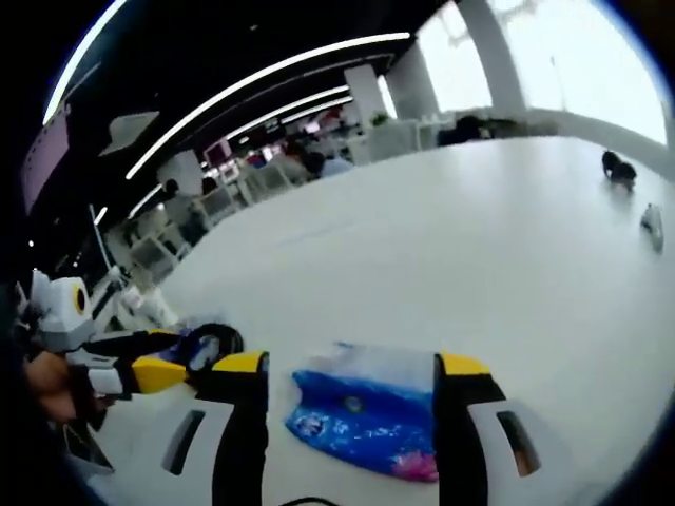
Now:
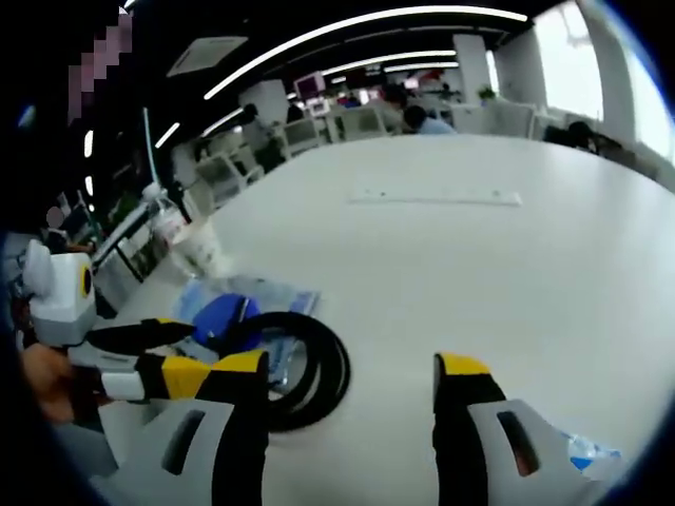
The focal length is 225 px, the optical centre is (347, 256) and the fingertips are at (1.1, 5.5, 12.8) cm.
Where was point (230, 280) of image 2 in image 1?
[181, 324]
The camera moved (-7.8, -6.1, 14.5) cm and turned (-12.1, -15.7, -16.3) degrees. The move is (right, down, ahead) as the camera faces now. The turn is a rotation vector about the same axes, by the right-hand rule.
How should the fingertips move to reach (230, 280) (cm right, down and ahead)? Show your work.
In image 1: (181, 324)
Lens distortion: too large to triangulate
Estimated depth ≈ 26.2 cm
Right of the camera ≈ -15.2 cm
Down from the camera ≈ 3.1 cm
From the fingertips = (right, down, depth) − fingertips = (-15.2, 3.1, 26.2) − (1.1, 5.5, 12.8) = (-16.3, -2.4, 13.4) cm
Between the fingers? no
